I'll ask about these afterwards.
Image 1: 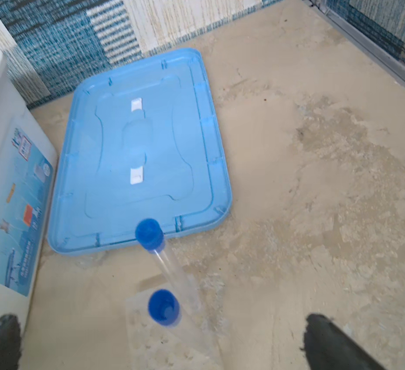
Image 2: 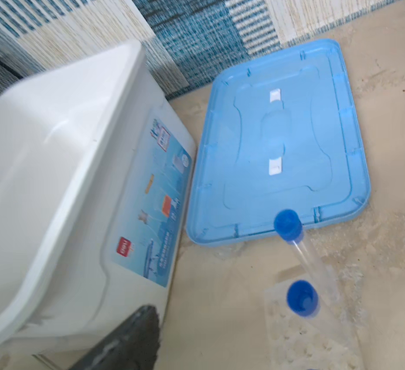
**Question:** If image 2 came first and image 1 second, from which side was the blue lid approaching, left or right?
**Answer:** Right.

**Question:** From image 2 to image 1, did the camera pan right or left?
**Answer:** Right.

